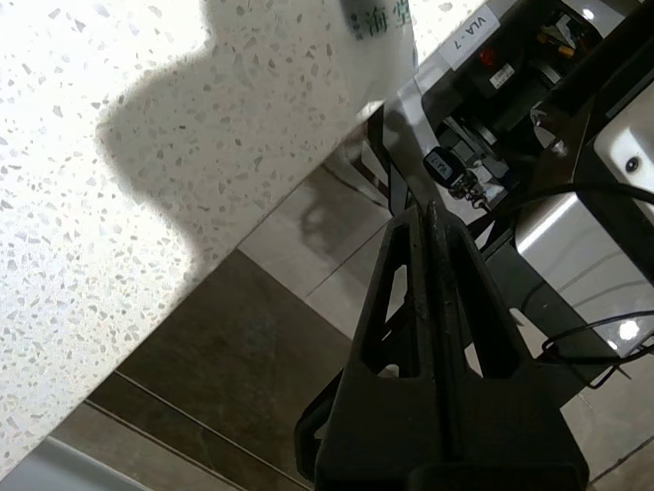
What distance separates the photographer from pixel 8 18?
19.0 cm

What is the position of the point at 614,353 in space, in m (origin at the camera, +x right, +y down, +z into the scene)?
(0.215, 0.081, 0.349)

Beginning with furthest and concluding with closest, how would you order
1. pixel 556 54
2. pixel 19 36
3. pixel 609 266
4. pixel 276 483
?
pixel 556 54 > pixel 276 483 > pixel 609 266 > pixel 19 36

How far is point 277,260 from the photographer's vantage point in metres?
1.286

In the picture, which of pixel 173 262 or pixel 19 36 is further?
pixel 173 262

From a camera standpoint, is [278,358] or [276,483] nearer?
[276,483]

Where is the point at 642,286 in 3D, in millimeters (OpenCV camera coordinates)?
(222, 29, 326)

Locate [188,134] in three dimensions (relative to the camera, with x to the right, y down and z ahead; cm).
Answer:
(-5.5, -4.5, 20.8)

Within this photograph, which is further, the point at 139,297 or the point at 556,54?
the point at 556,54

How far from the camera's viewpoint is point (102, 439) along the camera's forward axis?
0.622m

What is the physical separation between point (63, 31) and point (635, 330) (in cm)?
38.0

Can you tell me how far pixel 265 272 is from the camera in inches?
51.83

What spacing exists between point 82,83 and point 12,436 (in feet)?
0.593

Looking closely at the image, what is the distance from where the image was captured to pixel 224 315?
3.285ft

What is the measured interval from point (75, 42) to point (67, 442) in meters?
0.567

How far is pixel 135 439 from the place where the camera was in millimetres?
626

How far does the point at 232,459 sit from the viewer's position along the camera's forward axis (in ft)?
2.298

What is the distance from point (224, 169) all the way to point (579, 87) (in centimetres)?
29.0

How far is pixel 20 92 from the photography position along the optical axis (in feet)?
0.654

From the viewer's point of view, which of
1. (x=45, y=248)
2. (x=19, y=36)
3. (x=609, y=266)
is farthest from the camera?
(x=609, y=266)

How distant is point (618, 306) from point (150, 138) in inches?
12.36

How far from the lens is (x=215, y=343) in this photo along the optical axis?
896 mm

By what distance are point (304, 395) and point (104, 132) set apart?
0.849 metres
